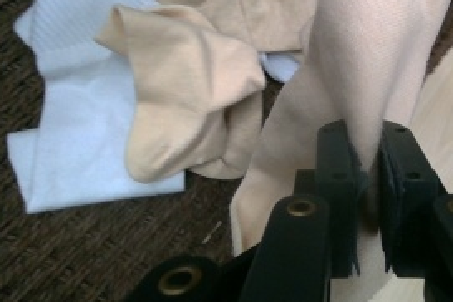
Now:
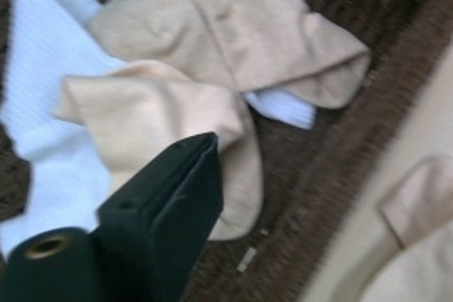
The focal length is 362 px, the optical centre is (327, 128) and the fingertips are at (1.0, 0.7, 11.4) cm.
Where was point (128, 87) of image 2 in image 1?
[172, 26]
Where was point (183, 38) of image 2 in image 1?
out of view
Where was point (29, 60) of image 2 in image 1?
out of view
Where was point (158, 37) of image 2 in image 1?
out of view
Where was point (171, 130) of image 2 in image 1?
[205, 73]
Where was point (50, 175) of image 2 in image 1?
[64, 95]
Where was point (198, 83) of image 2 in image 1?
[225, 36]
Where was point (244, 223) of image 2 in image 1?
[242, 167]
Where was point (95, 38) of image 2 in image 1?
out of view
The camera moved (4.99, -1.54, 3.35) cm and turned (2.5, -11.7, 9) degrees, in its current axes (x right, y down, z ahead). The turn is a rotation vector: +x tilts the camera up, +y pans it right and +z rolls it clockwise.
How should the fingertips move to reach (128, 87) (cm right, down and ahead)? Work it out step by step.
In image 1: (172, 26)
Lens distortion: small
With the camera's turn undone = (172, 26) rotated by (-2.5, 11.7, -9) degrees = (243, 67)
Shift in x = 243 - 128 = 115 px
Pixels from centre = 243 - 327 = -84 px
Depth = (focal length * move right - pixels from centre * move ahead) / shift = (362 * 4.99 - (-84) * 3.35) / 115 = (1806.38 - (-281.4)) / 115 = 2087.78 / 115 = 18.2 cm
Right of the camera = (x - centre x) * depth / focal length = (128 - 327) * 18.2 / 362 = -10.0 cm
Down from the camera = (y - centre y) * depth / focal length = (87 - 128) * 18.2 / 362 = -2.1 cm
From the fingertips = (right, down, depth) - fingertips = (-10.0, -2.1, 18.2) - (1.0, 0.7, 11.4) = (-11.0, -2.8, 6.8) cm
Would closing now pinch that exact spot? no
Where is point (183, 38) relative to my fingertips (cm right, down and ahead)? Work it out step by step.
In image 1: out of view, so can't triangulate
Depth ~ 21.6 cm
Right of the camera = (x - centre x) * depth / focal length = (183 - 327) * 21.6 / 362 = -8.6 cm
Down from the camera = (y - centre y) * depth / focal length = (38 - 128) * 21.6 / 362 = -5.4 cm
From the fingertips = (right, down, depth) - fingertips = (-8.6, -5.4, 21.6) - (1.0, 0.7, 11.4) = (-9.6, -6.1, 10.2) cm
Would closing now pinch that exact spot? no
